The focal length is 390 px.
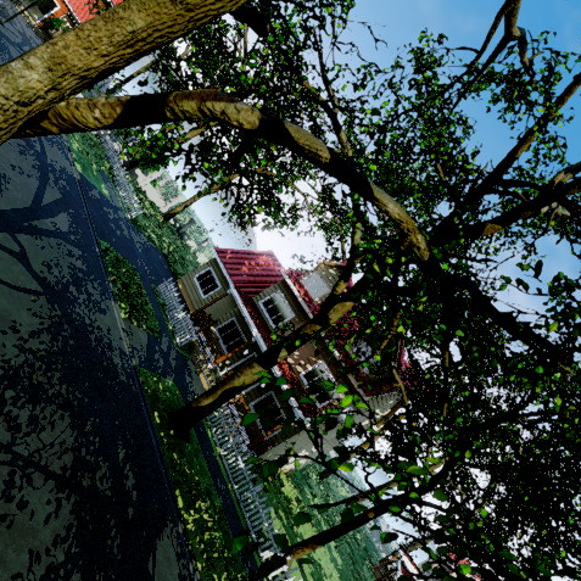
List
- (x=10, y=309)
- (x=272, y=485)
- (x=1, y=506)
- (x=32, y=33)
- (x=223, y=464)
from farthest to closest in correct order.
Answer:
1. (x=32, y=33)
2. (x=272, y=485)
3. (x=223, y=464)
4. (x=10, y=309)
5. (x=1, y=506)

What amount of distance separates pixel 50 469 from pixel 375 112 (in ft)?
29.1

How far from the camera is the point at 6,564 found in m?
5.09

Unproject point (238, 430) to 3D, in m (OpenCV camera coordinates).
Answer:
(-2.43, 6.36, 17.21)

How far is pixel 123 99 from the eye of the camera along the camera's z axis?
425 centimetres

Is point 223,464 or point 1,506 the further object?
point 223,464

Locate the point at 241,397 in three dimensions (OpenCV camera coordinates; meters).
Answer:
(-2.35, 5.06, 17.93)

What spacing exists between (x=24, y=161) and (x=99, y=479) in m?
11.9

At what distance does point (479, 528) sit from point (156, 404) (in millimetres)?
10332

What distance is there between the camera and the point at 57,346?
9185 millimetres

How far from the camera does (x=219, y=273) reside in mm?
25246

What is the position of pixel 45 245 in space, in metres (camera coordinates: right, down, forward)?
(-7.58, -1.36, 11.57)

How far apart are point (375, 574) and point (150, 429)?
111 ft

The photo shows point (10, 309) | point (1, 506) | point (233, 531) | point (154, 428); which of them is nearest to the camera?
point (1, 506)

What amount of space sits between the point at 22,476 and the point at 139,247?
55.8 feet

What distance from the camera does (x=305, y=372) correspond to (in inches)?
776

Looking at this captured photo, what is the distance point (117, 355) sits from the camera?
39.3 ft

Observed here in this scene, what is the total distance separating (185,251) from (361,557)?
1215 inches

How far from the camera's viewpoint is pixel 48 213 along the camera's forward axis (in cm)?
1306

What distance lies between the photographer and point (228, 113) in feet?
14.5

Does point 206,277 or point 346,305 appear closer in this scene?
point 346,305

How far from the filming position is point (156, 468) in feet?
34.0

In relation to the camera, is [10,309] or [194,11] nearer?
[194,11]
